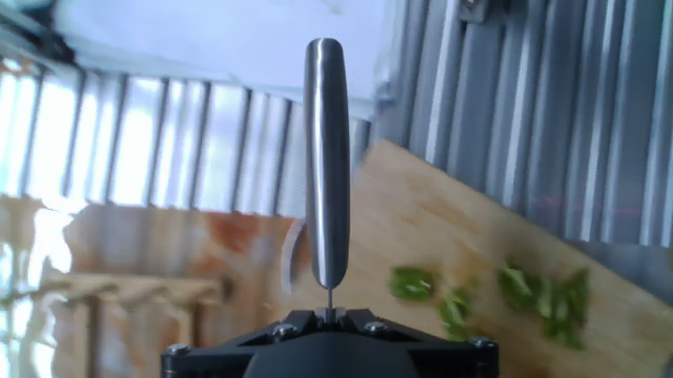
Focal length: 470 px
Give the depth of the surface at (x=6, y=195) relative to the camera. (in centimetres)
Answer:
45.2
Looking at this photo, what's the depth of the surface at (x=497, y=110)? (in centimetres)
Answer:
46.9
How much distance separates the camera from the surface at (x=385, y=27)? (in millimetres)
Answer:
460
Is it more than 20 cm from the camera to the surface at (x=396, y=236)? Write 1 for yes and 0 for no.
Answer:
1
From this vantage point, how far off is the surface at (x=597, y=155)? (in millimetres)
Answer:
469
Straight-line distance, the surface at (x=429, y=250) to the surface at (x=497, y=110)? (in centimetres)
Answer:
15.5
